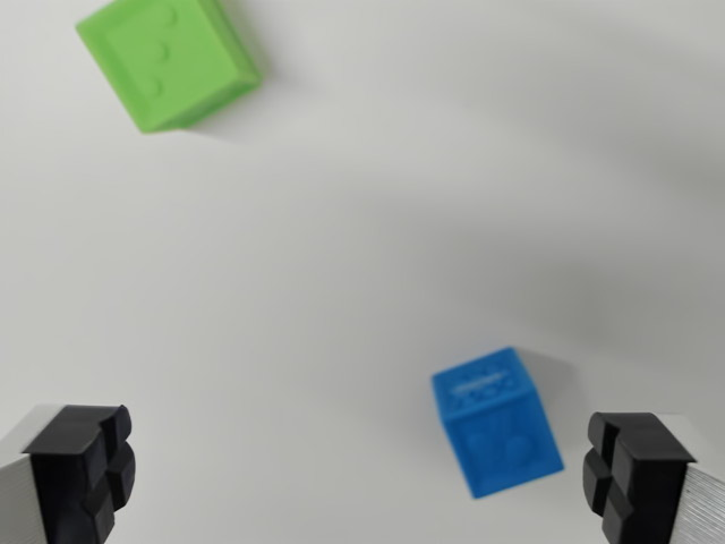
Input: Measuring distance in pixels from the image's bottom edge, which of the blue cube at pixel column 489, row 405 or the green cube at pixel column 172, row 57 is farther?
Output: The green cube.
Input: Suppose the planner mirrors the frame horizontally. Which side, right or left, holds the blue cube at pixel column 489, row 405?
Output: Left.
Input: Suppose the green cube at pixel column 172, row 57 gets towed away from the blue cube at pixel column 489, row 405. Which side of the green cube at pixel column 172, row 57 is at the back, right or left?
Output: Right.
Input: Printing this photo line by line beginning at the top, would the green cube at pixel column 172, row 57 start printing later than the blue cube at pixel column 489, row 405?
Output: No.
